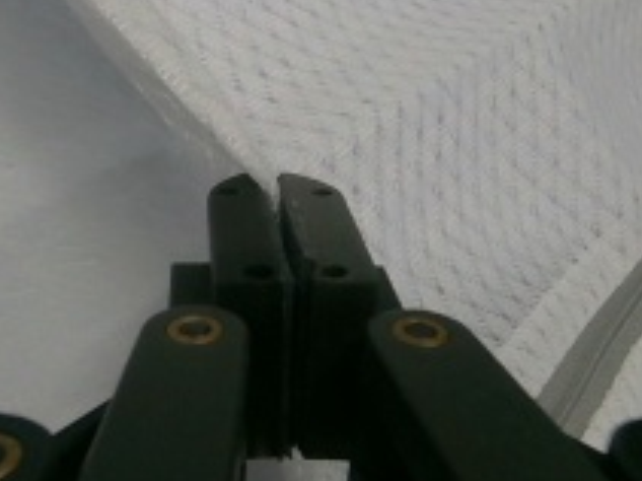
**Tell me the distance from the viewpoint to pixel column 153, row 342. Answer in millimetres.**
Roughly 70 millimetres.

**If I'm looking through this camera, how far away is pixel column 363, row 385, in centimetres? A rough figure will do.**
Roughly 8 centimetres.

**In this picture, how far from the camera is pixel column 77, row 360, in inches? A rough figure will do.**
Roughly 4 inches.

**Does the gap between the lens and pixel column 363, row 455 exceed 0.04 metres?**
Yes.

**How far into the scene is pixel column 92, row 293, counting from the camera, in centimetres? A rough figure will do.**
Roughly 11 centimetres.

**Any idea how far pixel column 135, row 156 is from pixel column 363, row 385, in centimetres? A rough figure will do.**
Roughly 6 centimetres.

